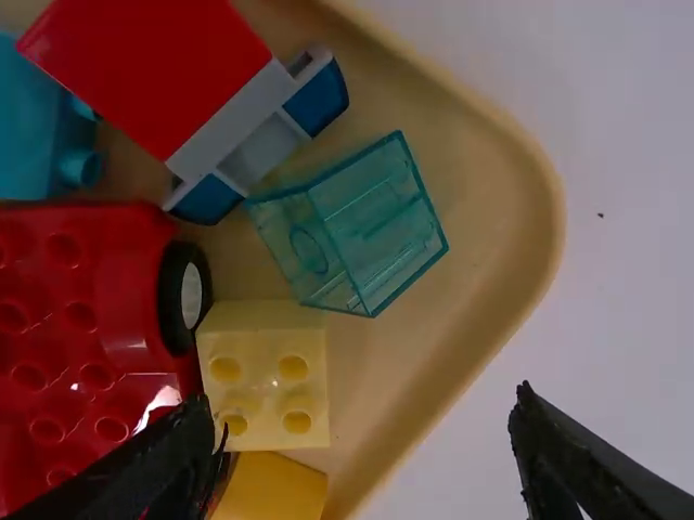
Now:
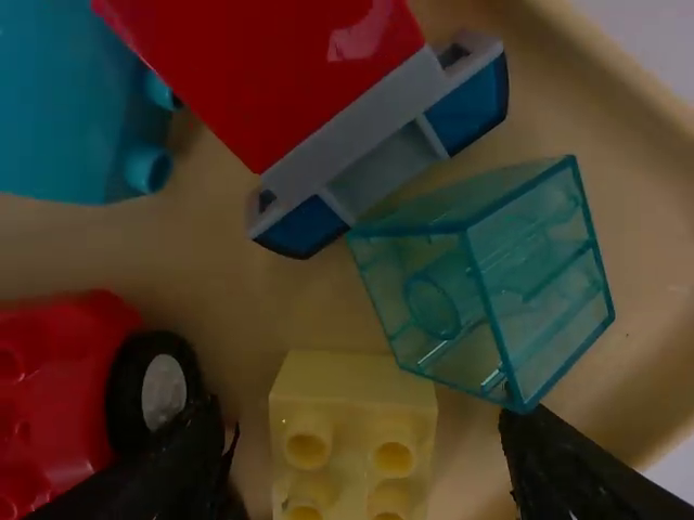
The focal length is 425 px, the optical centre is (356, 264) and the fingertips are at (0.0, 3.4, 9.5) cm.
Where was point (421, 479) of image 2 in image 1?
[318, 382]
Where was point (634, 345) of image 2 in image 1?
[480, 272]
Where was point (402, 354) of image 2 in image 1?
[299, 293]
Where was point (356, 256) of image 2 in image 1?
[254, 219]
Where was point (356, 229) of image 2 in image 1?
[249, 198]
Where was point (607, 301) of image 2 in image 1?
[440, 236]
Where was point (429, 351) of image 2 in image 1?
[321, 287]
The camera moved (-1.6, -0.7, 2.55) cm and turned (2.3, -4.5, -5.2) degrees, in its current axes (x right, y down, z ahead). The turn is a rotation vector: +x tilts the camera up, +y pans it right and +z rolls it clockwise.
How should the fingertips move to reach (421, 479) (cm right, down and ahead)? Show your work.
Same point in image 1: (318, 382)
Lens distortion: small
Without the rotation = (318, 382) rotated by (-2.3, 4.5, 5.2) degrees = (340, 397)
Parallax in y = 397 - 479 = -82 px
Pixels from centre = 397 - 264 = 133 px
Depth = (focal length * move down - pixels from centre * move ahead) / parallax = (425 * (-0.7) - 133 * 2.55) / (-82) = (-297.5 - 339.15) / (-82) = -636.65 / (-82) = 7.8 cm
Right of the camera = (x - centre x) * depth / focal length = (421 - 356) * 7.8 / 425 = 1.2 cm
Down from the camera = (y - centre y) * depth / focal length = (479 - 264) * 7.8 / 425 = 3.9 cm
Offset = (right, down, depth) - fingertips = (1.2, 3.9, 7.8) - (0.0, 3.4, 9.5) = (1.2, 0.5, -1.7) cm
Between the fingers? yes
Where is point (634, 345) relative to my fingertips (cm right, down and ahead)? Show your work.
Same point in image 1: (480, 272)
Lens distortion: small
Without the rotation = (480, 272) rotated by (-2.3, 4.5, 5.2) degrees = (515, 303)
Parallax in x = 515 - 634 = -119 px
Pixels from centre = 515 - 356 = 159 px
Depth = (focal length * move right - pixels from centre * move ahead) / parallax = (425 * (-1.6) - 159 * 2.55) / (-119) = (-680 - 405.45) / (-119) = -1085.45 / (-119) = 9.1 cm
Right of the camera = (x - centre x) * depth / focal length = (634 - 356) * 9.1 / 425 = 6.0 cm
Down from the camera = (y - centre y) * depth / focal length = (345 - 264) * 9.1 / 425 = 1.7 cm
Offset = (right, down, depth) - fingertips = (6.0, 1.7, 9.1) - (0.0, 3.4, 9.5) = (6.0, -1.7, -0.4) cm
Between the fingers? no
